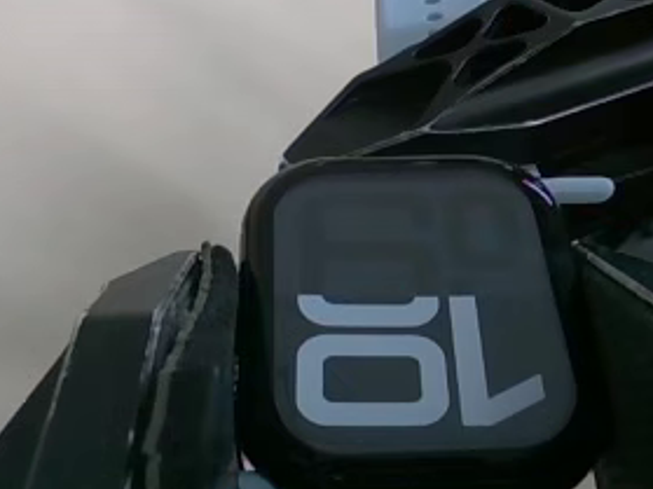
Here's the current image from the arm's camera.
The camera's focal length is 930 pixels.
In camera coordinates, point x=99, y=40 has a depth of 0.23 m.
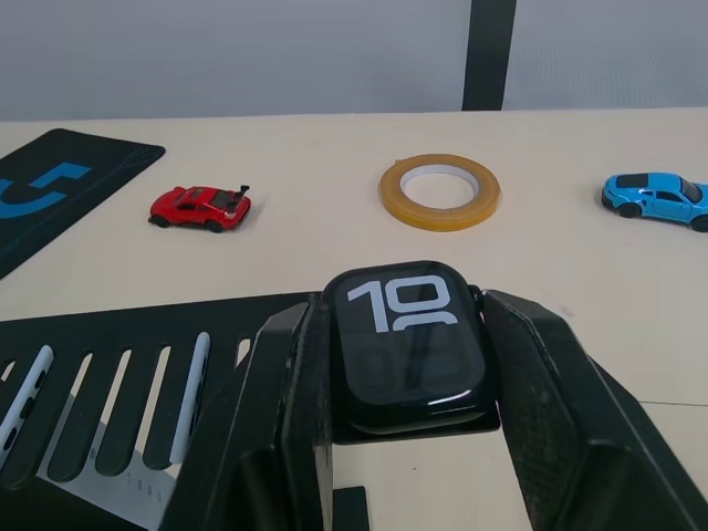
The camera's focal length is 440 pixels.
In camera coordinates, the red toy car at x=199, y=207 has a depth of 0.42 m.
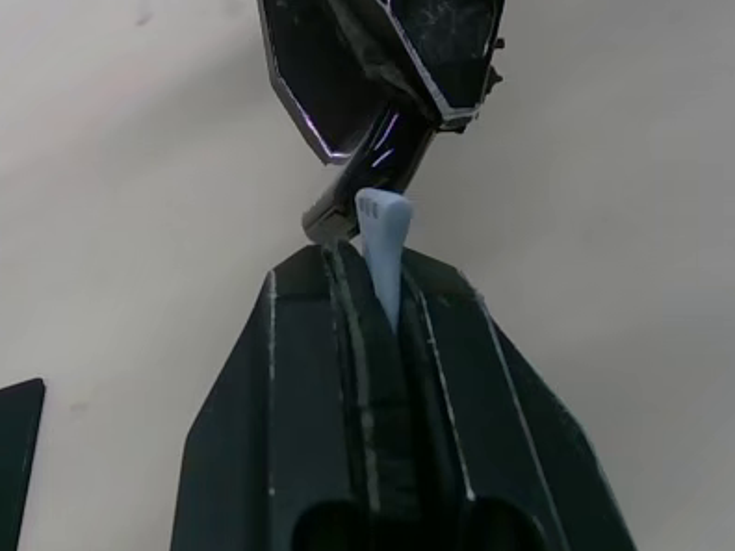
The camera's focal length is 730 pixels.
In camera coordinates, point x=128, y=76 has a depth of 0.31 m.
